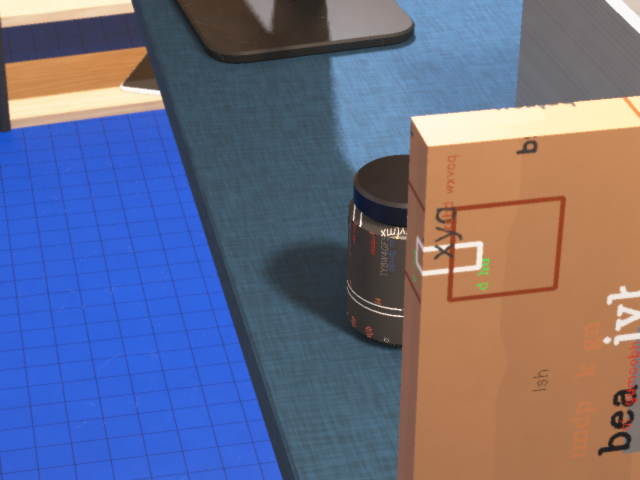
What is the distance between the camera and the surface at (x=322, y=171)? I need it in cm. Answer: 118.1cm
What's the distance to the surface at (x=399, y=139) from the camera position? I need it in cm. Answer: 122.3cm
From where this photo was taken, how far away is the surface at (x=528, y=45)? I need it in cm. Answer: 113.6cm
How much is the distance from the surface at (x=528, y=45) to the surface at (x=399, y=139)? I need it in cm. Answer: 13.1cm
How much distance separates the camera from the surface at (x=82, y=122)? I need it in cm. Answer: 266.7cm
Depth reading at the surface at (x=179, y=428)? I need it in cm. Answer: 199.8cm
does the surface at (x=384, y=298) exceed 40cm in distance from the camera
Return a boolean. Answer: true
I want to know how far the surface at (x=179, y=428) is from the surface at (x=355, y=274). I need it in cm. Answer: 104.7cm
